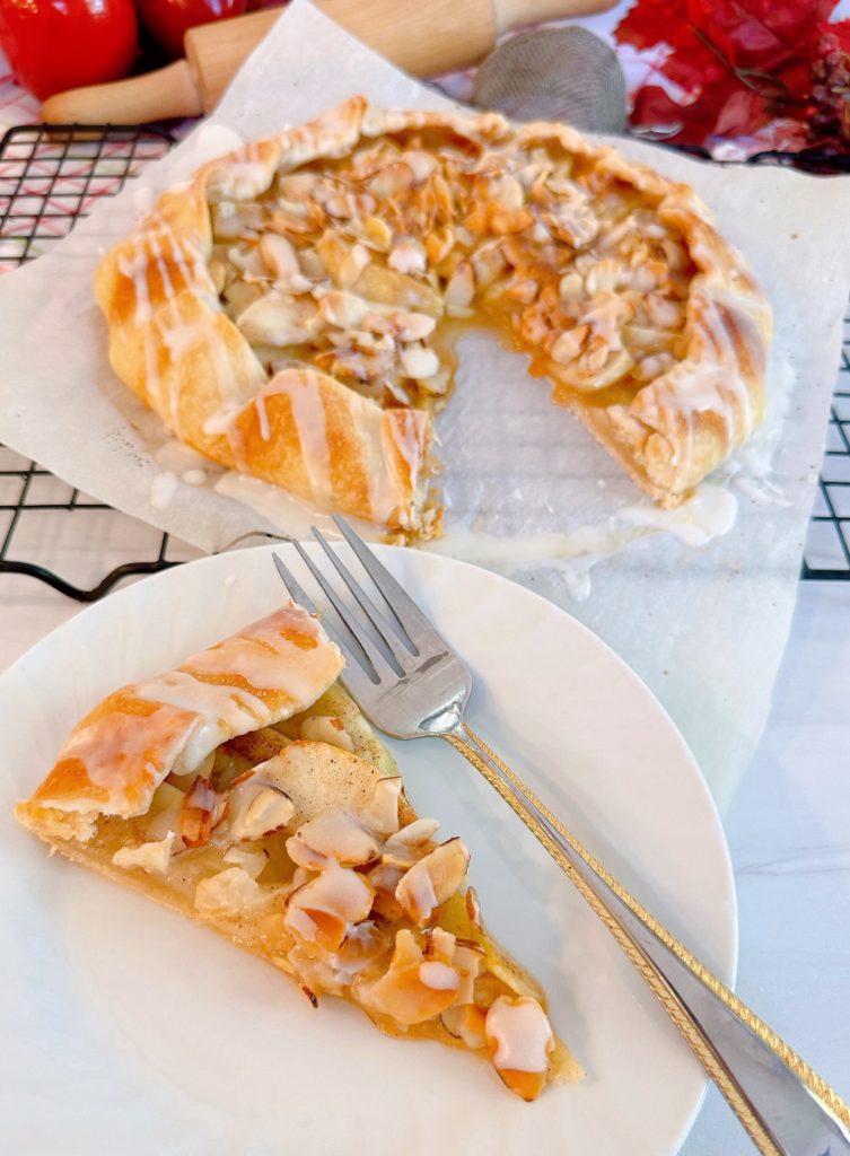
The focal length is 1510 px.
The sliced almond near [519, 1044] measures 1.4 cm across.
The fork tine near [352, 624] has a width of 0.4 cm.
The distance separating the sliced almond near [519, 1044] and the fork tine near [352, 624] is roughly 11.7 cm.
